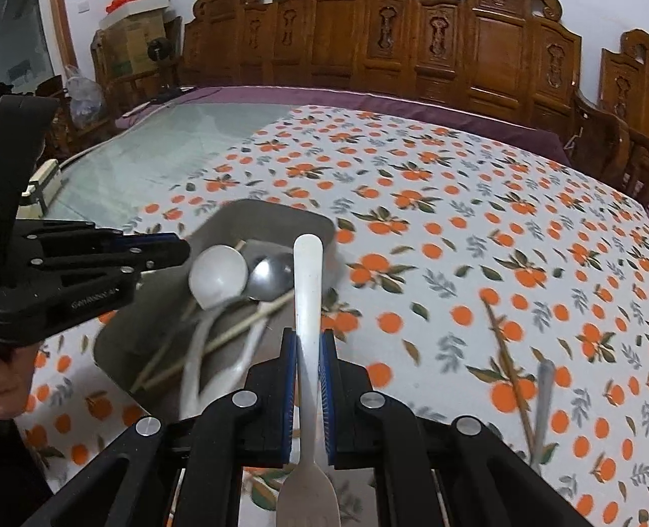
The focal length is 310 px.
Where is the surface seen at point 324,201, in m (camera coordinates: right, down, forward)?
(0.000, -0.076, 0.380)

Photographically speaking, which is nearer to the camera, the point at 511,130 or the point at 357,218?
the point at 357,218

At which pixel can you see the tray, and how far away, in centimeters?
(259,221), 31.0 centimeters

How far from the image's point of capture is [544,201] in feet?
1.251

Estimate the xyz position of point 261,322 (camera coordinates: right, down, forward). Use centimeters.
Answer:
(-5.1, 4.8, 24.7)

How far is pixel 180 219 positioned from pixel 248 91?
3.908 ft

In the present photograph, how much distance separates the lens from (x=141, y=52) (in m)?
1.307

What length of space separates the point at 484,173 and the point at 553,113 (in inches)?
33.62

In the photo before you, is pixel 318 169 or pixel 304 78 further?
pixel 304 78

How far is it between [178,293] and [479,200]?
0.379 meters

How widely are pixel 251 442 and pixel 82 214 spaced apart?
0.552 metres

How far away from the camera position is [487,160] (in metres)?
0.466

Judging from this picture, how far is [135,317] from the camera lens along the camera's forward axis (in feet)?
0.719

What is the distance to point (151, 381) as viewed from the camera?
214 mm

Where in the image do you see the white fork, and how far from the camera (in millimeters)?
(308, 306), 132 millimeters

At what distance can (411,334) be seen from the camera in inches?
9.62

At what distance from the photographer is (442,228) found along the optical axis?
33.8 centimetres

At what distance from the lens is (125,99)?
133.5 cm

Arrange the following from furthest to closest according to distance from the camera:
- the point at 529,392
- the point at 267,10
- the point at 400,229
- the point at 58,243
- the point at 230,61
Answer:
the point at 230,61
the point at 267,10
the point at 400,229
the point at 529,392
the point at 58,243
